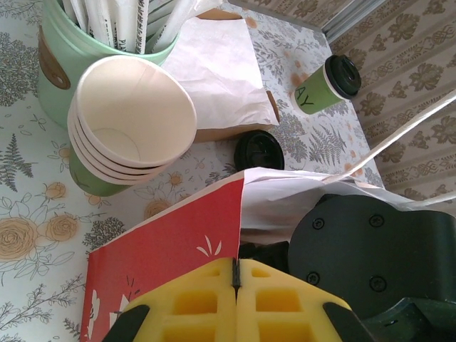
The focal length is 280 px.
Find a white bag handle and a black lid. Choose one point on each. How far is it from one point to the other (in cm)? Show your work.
White bag handle: at (331, 178), depth ≈ 14.1 cm
Black lid: at (343, 73), depth ≈ 49.8 cm
Offset in the image plane ≈ 23.6 cm
Depth offset = 49.8 − 14.1 = 35.7 cm
Straight-line distance = √(offset in the image plane² + depth offset²) = √(23.6² + 35.7²) = 42.8 cm
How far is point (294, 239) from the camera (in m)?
0.14
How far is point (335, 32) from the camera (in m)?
0.81
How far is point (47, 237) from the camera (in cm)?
27.5
